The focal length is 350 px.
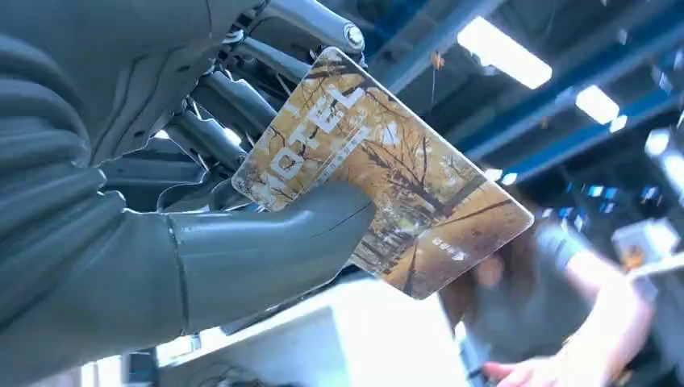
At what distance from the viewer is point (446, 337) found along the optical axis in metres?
0.527
